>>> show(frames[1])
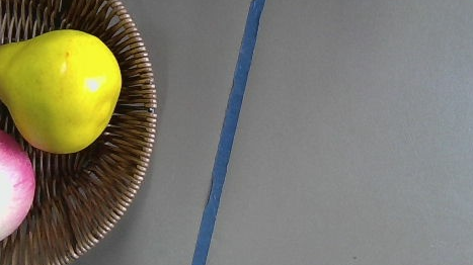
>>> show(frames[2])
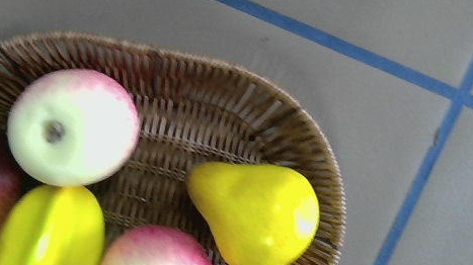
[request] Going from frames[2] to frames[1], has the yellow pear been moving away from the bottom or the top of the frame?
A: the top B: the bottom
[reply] B
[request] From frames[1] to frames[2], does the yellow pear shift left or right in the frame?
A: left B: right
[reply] B
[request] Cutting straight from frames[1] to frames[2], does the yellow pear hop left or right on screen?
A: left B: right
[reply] B
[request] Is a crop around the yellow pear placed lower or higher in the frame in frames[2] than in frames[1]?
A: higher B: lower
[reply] B
